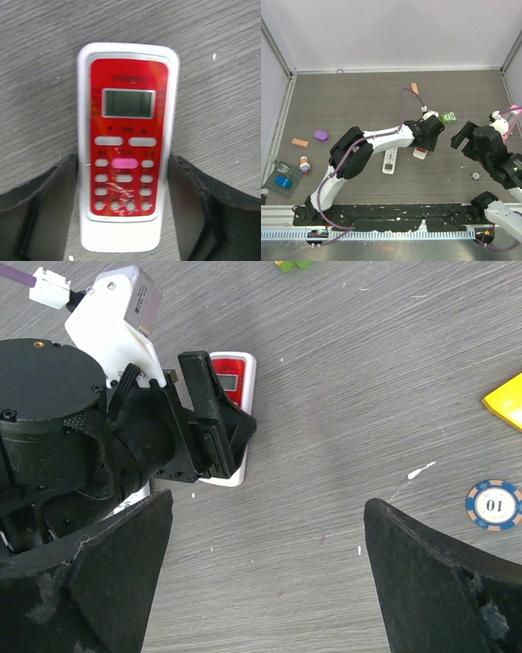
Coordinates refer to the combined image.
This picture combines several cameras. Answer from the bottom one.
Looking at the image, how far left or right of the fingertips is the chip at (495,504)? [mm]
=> 178 right
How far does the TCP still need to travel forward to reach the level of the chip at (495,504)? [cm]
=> 7.4
